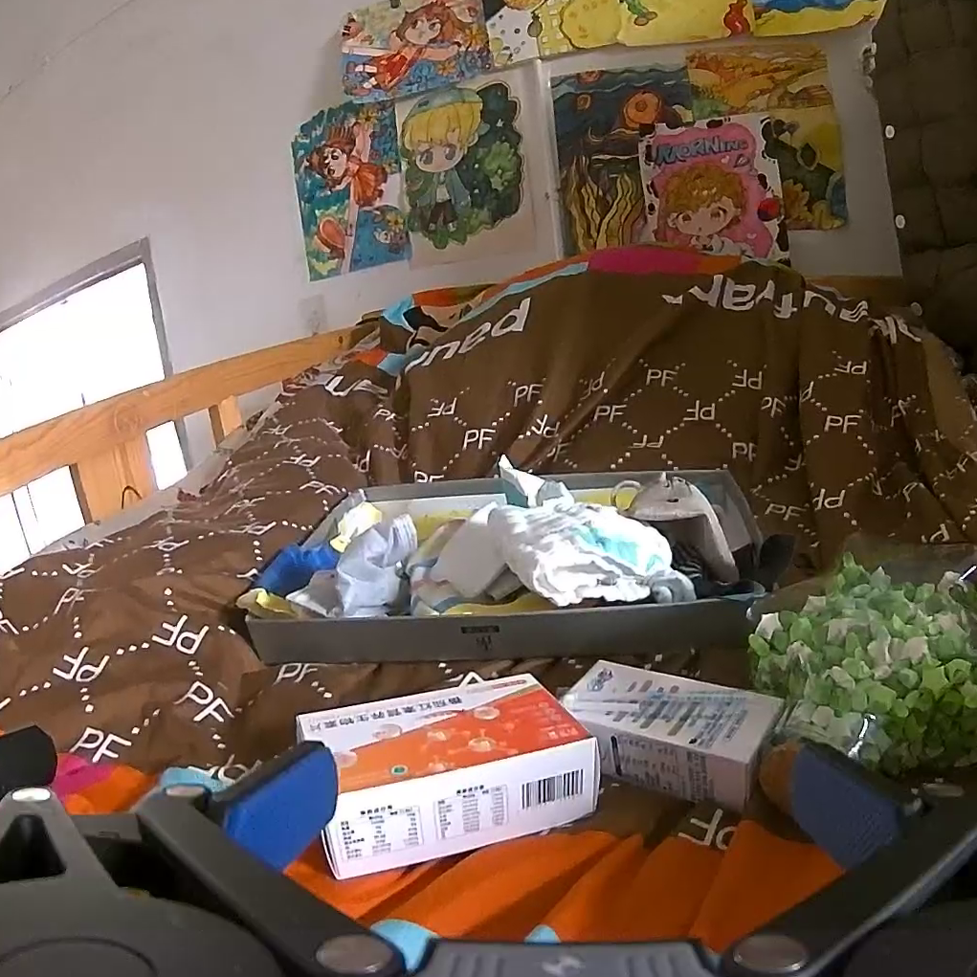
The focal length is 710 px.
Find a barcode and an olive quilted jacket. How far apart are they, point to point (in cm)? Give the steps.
Barcode: pixel (552, 789), depth ≈ 31.7 cm
Olive quilted jacket: pixel (966, 104), depth ≈ 64.8 cm
Gap in the image plane ≈ 87.3 cm
Depth gap = 64.8 - 31.7 = 33.1 cm
Total distance = sqrt(gap in the image plane^2 + depth gap^2) = sqrt(87.3^2 + 33.1^2) = 93.4 cm
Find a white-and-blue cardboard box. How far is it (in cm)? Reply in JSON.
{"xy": [674, 726], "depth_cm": 34.4}
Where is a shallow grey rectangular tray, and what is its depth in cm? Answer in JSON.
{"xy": [498, 633], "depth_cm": 43.9}
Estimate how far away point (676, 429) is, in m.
0.724
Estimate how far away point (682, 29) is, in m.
1.008
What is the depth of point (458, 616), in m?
0.437
